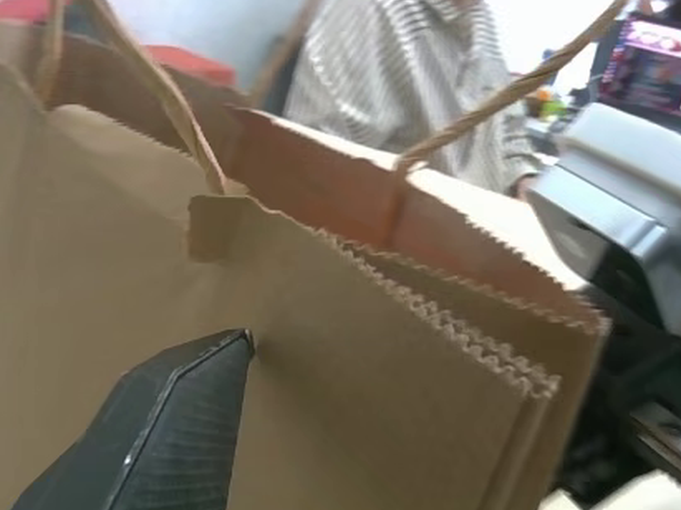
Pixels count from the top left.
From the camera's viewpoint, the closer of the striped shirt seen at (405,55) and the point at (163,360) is the point at (163,360).
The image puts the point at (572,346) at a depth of 9.3 cm.
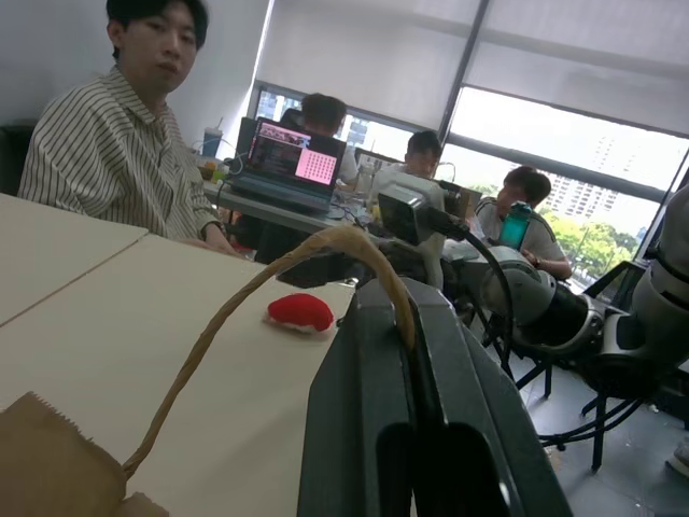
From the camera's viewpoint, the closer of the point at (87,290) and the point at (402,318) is the point at (402,318).
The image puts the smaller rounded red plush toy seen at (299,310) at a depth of 53.0 cm.
